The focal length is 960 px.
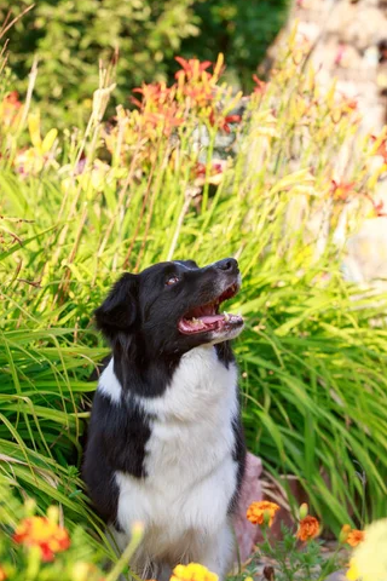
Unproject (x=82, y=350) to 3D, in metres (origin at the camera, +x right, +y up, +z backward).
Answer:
(-0.40, -0.22, -3.47)

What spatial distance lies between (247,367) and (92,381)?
0.81m

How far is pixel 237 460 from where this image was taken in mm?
3224

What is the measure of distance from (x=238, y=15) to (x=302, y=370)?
9720mm

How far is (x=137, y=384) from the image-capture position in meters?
3.07

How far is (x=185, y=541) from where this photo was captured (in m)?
3.16

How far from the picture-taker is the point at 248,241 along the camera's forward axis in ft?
14.3

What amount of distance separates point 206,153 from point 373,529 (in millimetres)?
3284

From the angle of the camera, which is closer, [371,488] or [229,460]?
[229,460]

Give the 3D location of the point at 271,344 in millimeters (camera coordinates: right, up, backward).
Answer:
(336, -232, -4134)

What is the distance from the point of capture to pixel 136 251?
14.6ft

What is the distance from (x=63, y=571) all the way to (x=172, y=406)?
143 centimetres

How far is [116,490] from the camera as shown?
3.04 meters

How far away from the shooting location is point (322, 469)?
405cm

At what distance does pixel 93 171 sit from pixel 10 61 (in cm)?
782

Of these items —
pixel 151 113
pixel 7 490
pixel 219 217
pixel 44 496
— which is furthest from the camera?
pixel 219 217

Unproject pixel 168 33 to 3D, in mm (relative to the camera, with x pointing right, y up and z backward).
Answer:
(-288, 2982, -11141)

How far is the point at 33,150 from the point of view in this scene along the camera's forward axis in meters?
4.18

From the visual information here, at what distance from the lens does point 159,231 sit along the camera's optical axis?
14.1 ft

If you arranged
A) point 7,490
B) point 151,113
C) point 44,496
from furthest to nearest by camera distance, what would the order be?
1. point 151,113
2. point 44,496
3. point 7,490

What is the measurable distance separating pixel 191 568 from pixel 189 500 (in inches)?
50.8

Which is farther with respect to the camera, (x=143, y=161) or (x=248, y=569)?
(x=143, y=161)

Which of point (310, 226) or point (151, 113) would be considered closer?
point (151, 113)
